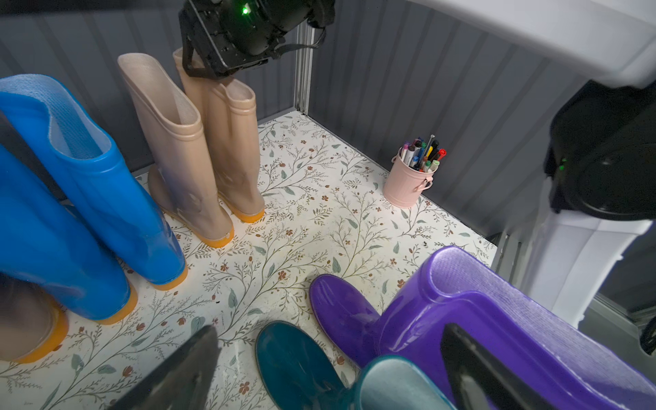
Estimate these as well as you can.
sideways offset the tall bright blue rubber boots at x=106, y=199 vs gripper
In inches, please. Left 8 in
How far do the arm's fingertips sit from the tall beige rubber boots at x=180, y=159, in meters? Around 0.26 m
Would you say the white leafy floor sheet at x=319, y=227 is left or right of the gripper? Left
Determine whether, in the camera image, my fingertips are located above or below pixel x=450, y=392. Above
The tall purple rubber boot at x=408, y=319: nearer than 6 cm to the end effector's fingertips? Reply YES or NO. NO
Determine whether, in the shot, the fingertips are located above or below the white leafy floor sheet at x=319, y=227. Below
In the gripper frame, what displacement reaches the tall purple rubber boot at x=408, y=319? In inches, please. Right 3 in / down 4 in / forward 3 in
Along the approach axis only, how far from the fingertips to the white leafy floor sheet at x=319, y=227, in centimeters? Around 37 cm
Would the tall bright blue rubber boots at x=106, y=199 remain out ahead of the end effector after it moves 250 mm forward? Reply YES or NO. NO
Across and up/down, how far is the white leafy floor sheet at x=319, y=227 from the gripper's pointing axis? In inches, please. Left 1 in / down 7 in
